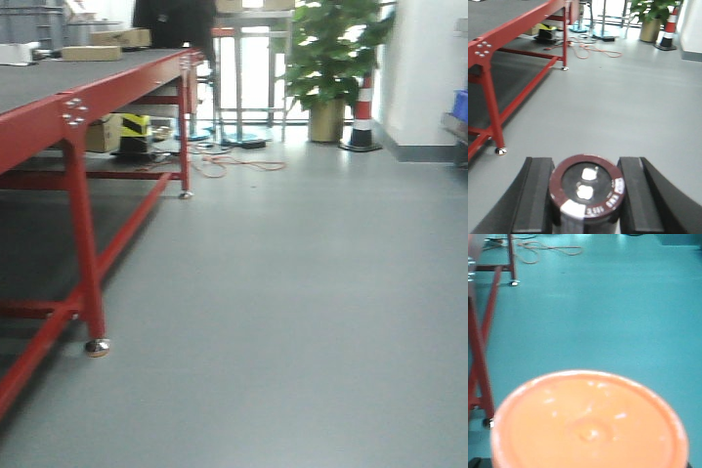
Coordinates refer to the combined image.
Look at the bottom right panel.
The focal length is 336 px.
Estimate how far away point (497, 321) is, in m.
2.120
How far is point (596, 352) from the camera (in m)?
1.916
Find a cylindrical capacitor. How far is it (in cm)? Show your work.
Location: (588, 437)
Edge pixels: (492, 465), (686, 465)
Span in pixels = 686 - 492 = 194 px
Physical span ≈ 5.0 cm
Depth = focal length * physical span / span in pixels = 336 * 5.0 / 194 = 8.7 cm
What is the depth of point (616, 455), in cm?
8.9
